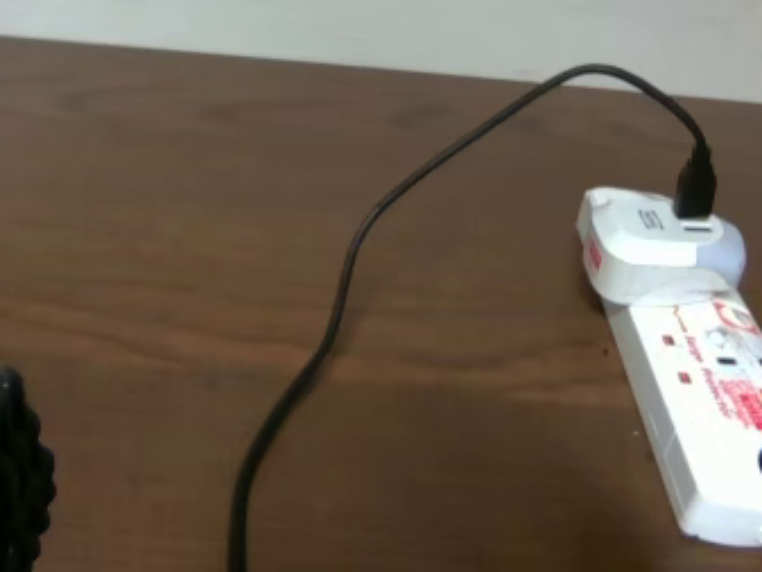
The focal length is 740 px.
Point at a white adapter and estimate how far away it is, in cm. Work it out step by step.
Position in the image: (661, 261)
Edge pixels: (646, 195), (750, 546)
Apparent span = sqrt((750 - 646)**2 + (546 - 195)**2) = 366 px
True span ~ 15.2 cm
Depth = focal length * true span / apparent span = 740 * 15.2 / 366 = 30.7 cm
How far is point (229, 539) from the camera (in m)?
0.25
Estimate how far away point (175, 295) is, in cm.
35.5
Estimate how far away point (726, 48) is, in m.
0.60
